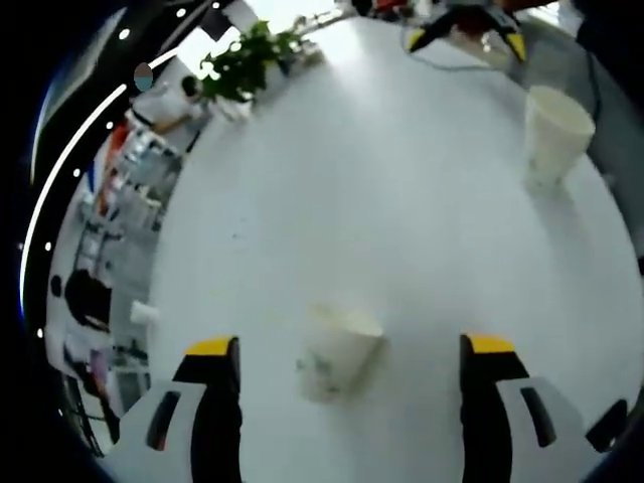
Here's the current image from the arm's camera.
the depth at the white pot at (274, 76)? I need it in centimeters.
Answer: The distance between the lens and the white pot at (274, 76) is 51.3cm.
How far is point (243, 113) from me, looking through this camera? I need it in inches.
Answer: Point (243, 113) has a depth from the camera of 25.2in.
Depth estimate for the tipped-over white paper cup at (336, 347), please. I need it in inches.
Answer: The depth of the tipped-over white paper cup at (336, 347) is 6.2in.
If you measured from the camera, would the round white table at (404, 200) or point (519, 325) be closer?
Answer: Measured from the camera, the closer of the round white table at (404, 200) and point (519, 325) is point (519, 325).
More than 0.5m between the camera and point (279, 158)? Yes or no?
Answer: no
